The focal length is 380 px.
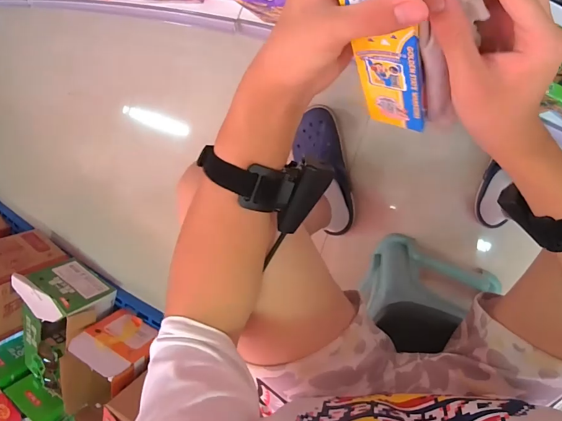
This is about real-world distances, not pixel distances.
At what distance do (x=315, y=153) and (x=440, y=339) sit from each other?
490mm

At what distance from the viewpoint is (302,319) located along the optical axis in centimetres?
39.8

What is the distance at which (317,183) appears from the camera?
32.7 cm

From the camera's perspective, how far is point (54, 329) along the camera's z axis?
1.067 meters

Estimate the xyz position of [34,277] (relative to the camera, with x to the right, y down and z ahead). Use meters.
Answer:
(-0.749, 0.200, 0.956)

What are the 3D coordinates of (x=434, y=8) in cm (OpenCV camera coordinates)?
(8.4, -11.4, 17.9)

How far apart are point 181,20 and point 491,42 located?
0.779 m

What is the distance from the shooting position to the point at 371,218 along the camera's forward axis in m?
0.905

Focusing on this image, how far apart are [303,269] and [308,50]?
245mm

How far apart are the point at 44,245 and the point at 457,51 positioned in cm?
133.5

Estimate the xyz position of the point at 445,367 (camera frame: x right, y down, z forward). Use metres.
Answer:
(0.215, 0.214, 0.445)

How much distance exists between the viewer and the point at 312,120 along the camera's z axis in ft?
2.747

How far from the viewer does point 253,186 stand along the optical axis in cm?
29.2

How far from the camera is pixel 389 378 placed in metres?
0.463

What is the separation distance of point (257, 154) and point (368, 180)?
24.86 inches

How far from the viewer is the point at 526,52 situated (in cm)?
16.7

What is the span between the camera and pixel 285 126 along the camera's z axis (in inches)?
11.07
